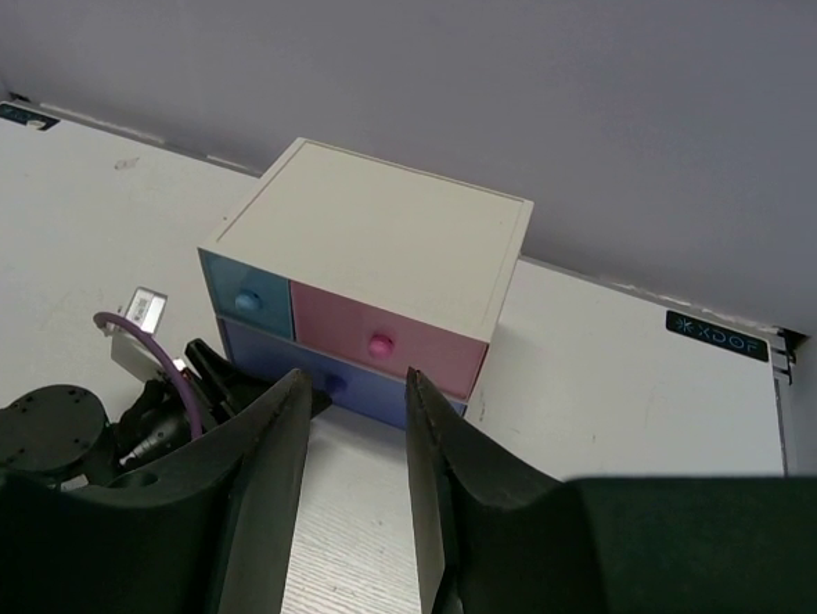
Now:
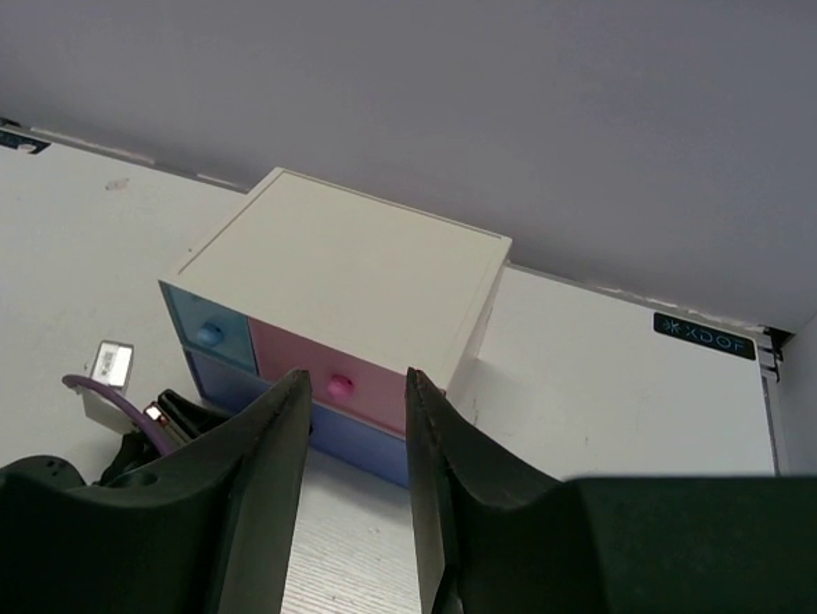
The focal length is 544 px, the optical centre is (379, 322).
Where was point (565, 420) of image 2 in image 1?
[573, 417]
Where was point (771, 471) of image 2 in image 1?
[780, 473]
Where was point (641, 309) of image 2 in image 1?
[654, 307]
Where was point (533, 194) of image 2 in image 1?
[548, 186]
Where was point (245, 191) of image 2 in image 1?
[260, 170]
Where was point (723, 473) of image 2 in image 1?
[731, 475]
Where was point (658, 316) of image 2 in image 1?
[671, 314]
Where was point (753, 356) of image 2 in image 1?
[766, 358]
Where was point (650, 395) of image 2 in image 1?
[659, 394]
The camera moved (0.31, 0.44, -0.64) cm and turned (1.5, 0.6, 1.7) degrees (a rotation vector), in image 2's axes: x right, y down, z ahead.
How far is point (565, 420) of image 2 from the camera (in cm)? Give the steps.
In image 1: (573, 417)
Lens distortion: small
Corrected for the turn = (573, 417) rotated by (-1.5, -0.6, -1.7) degrees = (570, 426)
Parallax in y = 426 − 420 = 6 px, too small to triangulate
Depth by eye ≈ 52.8 cm
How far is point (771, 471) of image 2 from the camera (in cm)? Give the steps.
In image 1: (780, 473)
Lens distortion: small
Corrected for the turn = (780, 473) rotated by (-1.5, -0.6, -1.7) degrees = (779, 475)
Parallax in x = 779 − 771 = 8 px, too small to triangulate
Depth by eye ≈ 50.1 cm
